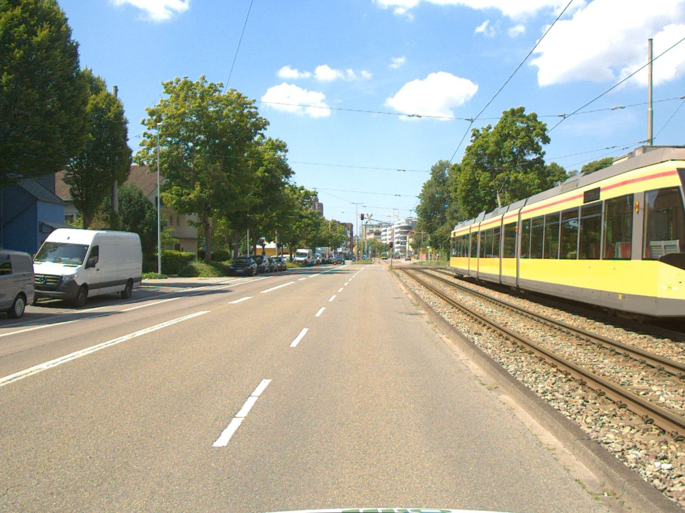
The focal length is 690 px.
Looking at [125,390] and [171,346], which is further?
[171,346]

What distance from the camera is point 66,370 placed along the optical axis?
910 cm

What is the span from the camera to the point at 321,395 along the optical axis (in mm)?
7650

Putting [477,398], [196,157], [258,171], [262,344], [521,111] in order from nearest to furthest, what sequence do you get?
[477,398], [262,344], [196,157], [258,171], [521,111]

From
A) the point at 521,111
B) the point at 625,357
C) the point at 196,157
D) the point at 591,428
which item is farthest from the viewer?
the point at 521,111

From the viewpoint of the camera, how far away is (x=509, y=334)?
43.6ft

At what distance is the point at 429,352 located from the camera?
11.2 m

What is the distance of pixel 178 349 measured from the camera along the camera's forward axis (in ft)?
36.9

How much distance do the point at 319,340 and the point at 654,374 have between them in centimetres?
573

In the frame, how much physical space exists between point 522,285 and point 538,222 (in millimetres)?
2848

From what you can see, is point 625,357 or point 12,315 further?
point 12,315

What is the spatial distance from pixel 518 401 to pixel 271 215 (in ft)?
221

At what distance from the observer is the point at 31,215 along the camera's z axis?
32.8 metres

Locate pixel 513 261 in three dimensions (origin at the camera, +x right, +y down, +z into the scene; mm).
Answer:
(6275, 194, 25208)

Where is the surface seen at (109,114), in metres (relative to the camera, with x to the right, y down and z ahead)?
(-12.69, -7.39, 37.97)

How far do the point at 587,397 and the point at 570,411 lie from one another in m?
0.90

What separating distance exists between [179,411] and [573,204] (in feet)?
44.2

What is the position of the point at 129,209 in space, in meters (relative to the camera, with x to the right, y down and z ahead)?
(-14.90, -3.16, 48.80)

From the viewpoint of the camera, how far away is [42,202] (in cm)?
3327

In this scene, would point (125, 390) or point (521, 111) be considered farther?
point (521, 111)

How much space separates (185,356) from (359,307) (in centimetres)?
1081

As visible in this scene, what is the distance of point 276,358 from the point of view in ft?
33.7

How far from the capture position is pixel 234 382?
8449 mm
